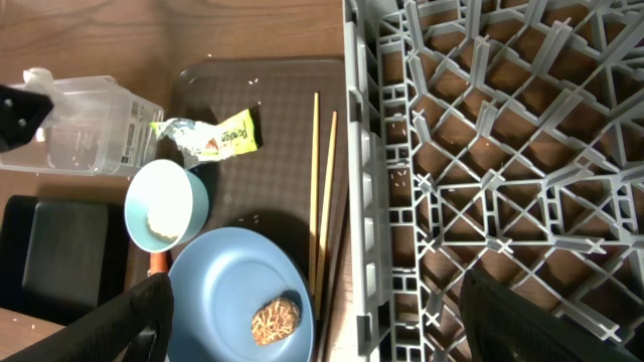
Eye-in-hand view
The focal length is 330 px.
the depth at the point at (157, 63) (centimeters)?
53.2
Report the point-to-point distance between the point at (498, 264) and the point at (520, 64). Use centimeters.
19.5
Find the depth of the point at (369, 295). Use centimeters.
27.4
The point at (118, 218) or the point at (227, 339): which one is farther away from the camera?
point at (118, 218)
